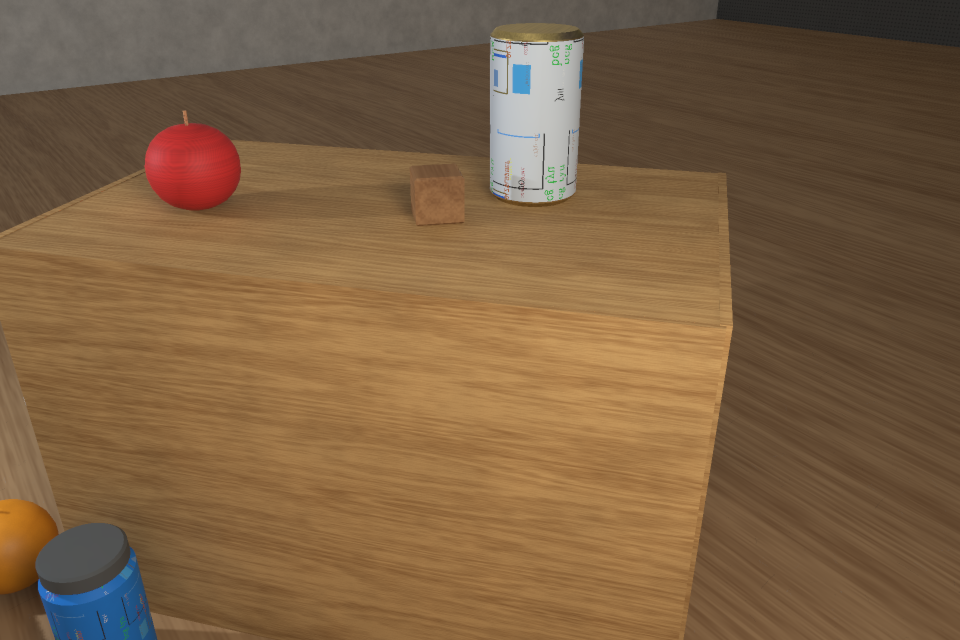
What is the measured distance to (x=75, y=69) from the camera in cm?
262.0

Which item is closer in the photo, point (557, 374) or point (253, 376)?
point (557, 374)

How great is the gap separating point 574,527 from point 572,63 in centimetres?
31.1

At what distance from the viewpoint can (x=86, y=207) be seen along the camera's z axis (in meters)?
0.596

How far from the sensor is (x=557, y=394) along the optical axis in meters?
0.464

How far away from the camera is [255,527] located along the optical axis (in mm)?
578

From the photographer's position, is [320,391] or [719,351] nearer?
[719,351]

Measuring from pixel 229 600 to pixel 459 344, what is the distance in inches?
12.38

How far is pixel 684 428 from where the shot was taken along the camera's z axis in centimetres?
45.2

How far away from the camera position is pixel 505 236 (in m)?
0.541

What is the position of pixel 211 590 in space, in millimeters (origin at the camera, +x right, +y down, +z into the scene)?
(-208, 210, 622)

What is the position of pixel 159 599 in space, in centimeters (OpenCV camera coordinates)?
(-25.7, 22.4, 64.4)

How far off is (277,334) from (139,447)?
0.532ft

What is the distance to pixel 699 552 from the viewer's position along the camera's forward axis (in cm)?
71.4

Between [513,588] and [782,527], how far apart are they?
1.076 feet

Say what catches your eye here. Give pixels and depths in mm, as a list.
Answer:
- can (535, 112): 560 mm

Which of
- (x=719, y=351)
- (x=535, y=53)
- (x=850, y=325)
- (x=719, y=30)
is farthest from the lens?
(x=719, y=30)

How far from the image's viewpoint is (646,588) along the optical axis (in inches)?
20.10
